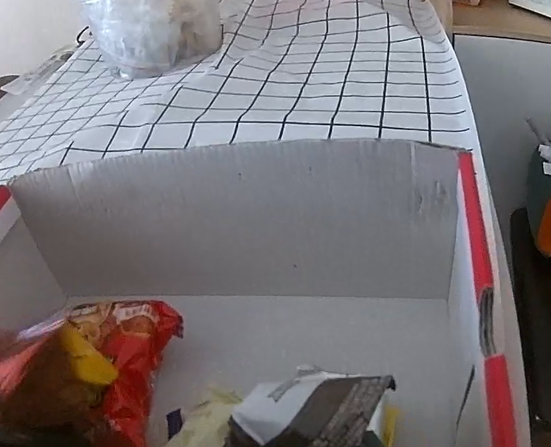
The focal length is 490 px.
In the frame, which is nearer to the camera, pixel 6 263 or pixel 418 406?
pixel 418 406

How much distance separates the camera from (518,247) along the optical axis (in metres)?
0.729

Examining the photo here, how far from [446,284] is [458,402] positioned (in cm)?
8.6

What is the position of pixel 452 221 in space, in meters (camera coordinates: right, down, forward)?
(0.095, -0.003, 0.256)

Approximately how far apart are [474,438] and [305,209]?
155 mm

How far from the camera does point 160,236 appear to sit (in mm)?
303

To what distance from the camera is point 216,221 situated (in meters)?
0.290

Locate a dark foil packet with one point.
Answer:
[319, 438]

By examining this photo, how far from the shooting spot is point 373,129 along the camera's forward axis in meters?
0.475

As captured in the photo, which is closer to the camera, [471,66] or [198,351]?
[198,351]

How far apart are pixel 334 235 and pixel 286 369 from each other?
8.1 cm

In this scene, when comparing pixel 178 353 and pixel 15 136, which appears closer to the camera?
pixel 178 353

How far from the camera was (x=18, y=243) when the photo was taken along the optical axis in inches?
11.88

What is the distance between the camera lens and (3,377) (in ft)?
0.550

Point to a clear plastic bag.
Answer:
[150, 15]

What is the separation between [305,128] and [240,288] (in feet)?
0.735

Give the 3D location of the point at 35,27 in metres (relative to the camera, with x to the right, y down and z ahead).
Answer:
(-0.609, -0.531, 1.097)

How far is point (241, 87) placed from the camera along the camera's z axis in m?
0.589

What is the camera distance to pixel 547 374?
22.10 inches
